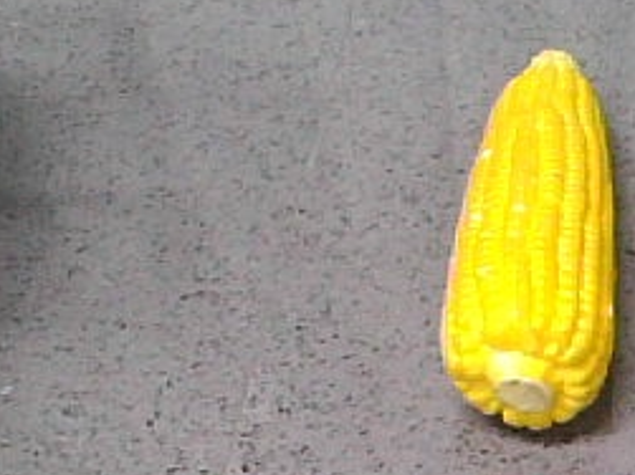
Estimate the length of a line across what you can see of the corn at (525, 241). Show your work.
Actual size ~ 5.1 cm
Endpoints: (454, 241), (616, 241)
Size in pixels = 616 - 454 = 162 px
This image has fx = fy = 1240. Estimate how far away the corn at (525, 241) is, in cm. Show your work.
Depth = focal length * actual size / size in pixels = 1240 * 5.1 / 162 = 39.0 cm
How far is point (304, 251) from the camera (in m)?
0.447
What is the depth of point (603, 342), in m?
0.359
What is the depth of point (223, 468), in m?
0.375
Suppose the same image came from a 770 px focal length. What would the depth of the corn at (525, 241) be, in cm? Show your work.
Depth = focal length * actual size / size in pixels = 770 * 5.1 / 162 = 24.2 cm
